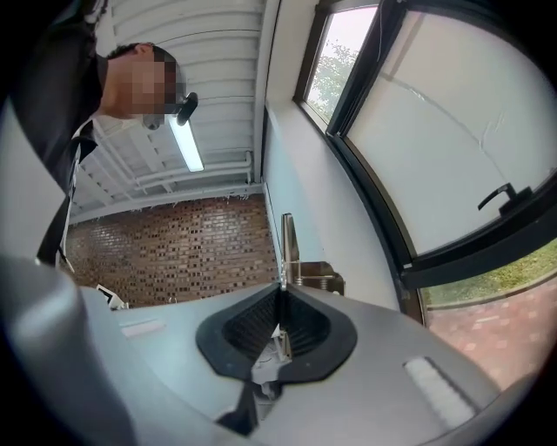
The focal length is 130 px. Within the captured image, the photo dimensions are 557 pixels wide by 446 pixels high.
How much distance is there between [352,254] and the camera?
1.436 feet

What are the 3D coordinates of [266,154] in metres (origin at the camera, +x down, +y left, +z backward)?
(-0.840, 0.202, -1.628)

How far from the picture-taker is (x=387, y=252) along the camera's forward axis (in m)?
0.435

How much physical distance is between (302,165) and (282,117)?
1.856ft

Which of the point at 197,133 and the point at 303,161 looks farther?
the point at 197,133

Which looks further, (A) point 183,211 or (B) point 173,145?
(A) point 183,211

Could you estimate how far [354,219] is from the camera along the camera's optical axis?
51.1 centimetres

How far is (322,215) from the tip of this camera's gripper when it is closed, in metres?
0.425

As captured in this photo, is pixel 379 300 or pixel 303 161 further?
pixel 303 161

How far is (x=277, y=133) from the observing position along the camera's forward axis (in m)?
0.833

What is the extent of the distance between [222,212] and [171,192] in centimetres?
102.0

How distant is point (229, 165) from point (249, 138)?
47.7 cm

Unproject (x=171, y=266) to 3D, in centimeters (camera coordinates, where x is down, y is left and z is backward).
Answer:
(64.6, 147.8, -139.0)

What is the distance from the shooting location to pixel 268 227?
6.244 ft

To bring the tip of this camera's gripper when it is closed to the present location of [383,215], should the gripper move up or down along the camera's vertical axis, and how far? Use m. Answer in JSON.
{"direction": "up", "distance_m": 0.065}

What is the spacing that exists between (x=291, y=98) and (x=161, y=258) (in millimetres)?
2529

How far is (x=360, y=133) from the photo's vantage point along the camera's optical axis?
56.5 cm

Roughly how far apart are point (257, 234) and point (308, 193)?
4.626 feet

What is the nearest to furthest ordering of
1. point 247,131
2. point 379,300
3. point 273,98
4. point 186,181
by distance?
point 379,300
point 273,98
point 247,131
point 186,181

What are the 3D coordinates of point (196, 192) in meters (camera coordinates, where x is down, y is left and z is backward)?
(-0.409, 1.328, -1.810)

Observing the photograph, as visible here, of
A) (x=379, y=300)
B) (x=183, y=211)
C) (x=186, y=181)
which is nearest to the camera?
(x=379, y=300)

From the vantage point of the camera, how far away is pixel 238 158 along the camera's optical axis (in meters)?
1.952

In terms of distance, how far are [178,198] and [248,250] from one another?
1436 millimetres

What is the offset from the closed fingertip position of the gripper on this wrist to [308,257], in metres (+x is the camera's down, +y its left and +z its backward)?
(0.135, -0.134, -0.507)

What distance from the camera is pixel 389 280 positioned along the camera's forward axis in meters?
0.408

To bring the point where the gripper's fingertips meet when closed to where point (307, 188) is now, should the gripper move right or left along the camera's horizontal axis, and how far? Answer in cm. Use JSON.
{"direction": "right", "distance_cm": 11.6}

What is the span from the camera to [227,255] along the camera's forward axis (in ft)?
5.318
